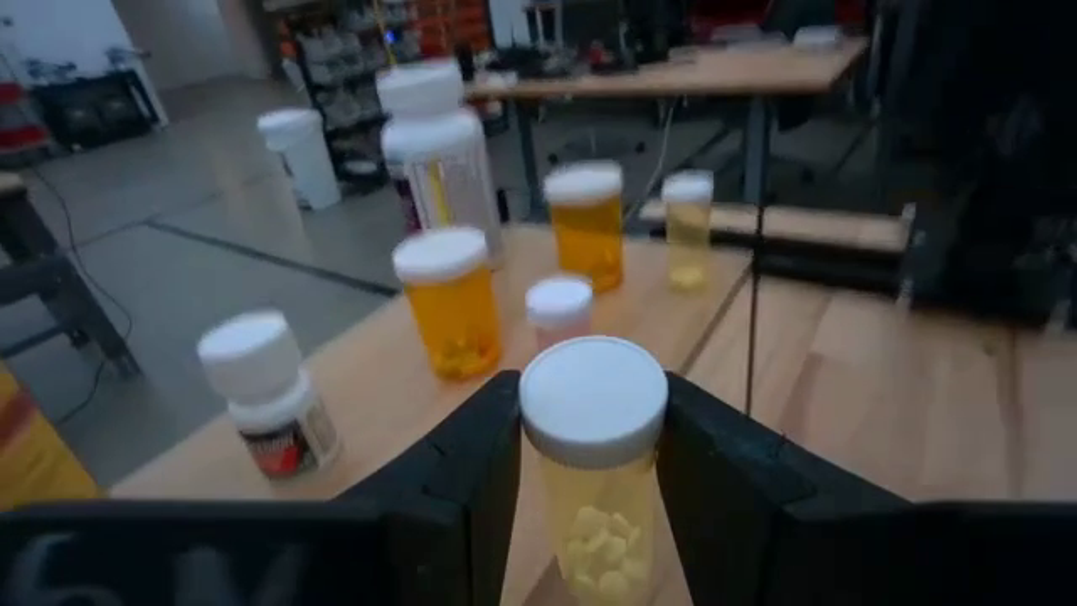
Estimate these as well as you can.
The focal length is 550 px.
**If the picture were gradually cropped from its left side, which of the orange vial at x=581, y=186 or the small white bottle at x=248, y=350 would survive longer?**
The orange vial

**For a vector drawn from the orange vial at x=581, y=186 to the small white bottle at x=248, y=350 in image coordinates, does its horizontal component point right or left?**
Left

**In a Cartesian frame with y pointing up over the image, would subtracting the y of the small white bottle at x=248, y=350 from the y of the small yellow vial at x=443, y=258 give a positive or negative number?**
Positive

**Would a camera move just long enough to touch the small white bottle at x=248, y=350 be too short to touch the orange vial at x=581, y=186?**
Yes

